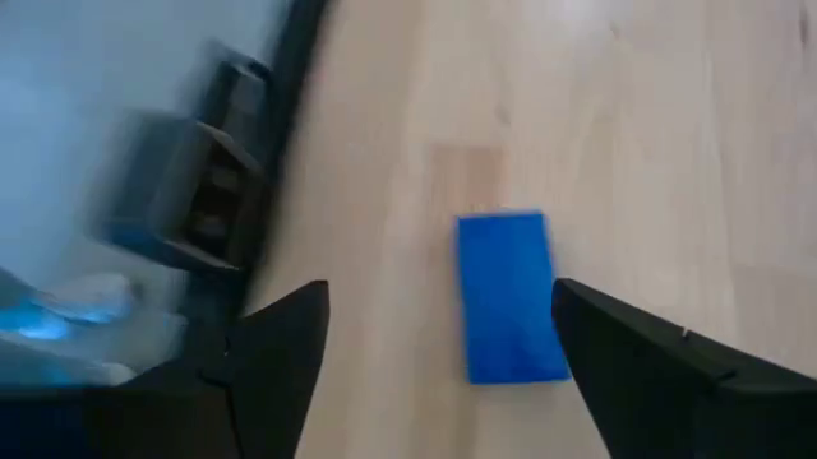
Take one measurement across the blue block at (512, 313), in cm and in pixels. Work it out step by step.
True size ~ 6.3 cm
Edge pixels: (502, 212), (519, 383)
Size in pixels = sqrt((519 - 502)**2 + (383 - 212)**2) = 172 px
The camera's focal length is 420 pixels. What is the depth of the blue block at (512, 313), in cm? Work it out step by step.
Distance from the camera = focal length * true size / size in pixels = 420 * 6.3 / 172 = 15.4 cm
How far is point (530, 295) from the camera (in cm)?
15.3
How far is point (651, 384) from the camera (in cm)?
7.0
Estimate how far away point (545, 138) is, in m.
0.192
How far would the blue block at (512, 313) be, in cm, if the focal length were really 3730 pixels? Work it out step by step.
Distance from the camera = focal length * true size / size in pixels = 3730 * 6.3 / 172 = 136.6 cm
